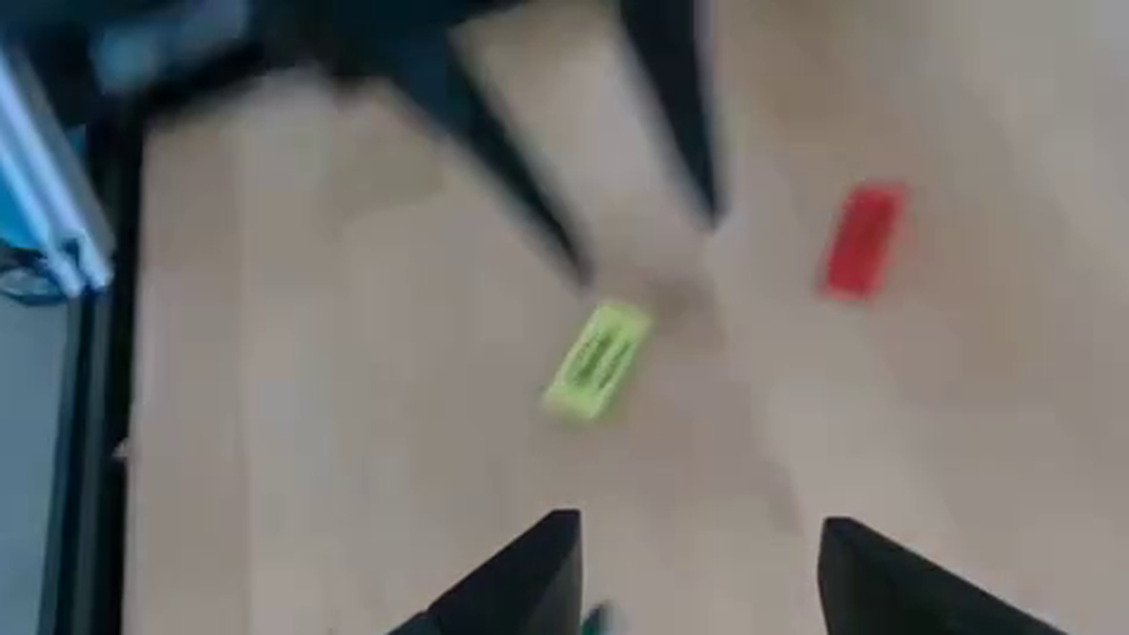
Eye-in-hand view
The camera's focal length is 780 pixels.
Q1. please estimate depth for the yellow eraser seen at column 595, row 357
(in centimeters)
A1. 28.8

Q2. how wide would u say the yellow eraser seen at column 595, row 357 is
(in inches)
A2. 0.9

